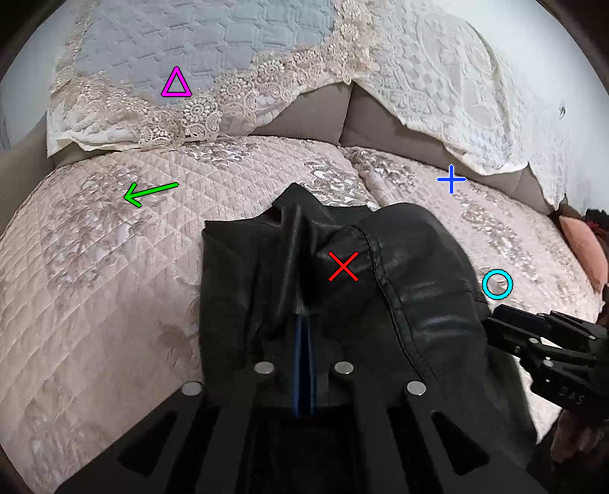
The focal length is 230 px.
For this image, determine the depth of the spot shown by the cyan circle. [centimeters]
23.1
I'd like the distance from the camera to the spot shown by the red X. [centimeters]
12.4
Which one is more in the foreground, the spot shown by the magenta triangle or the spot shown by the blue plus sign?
spot shown by the magenta triangle
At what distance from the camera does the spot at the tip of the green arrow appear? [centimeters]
22.5
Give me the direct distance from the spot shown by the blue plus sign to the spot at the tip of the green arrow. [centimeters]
64.8
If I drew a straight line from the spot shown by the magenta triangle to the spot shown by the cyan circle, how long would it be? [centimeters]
59.8
